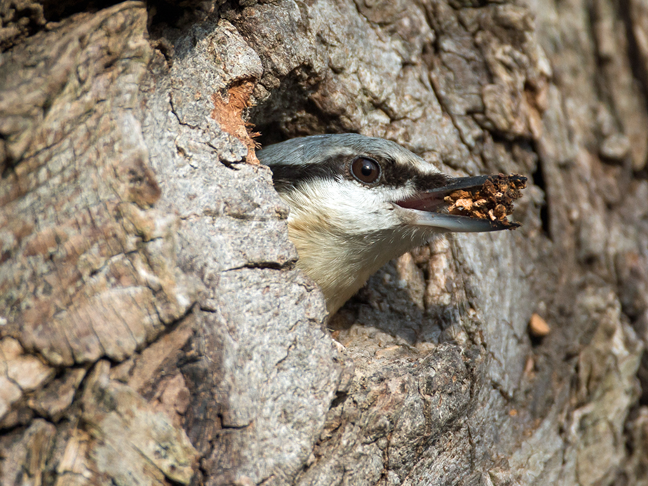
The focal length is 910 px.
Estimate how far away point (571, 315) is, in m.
0.201
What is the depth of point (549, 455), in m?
0.184
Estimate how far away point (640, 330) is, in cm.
21.3
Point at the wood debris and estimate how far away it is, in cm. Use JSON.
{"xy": [489, 199], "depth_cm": 16.7}
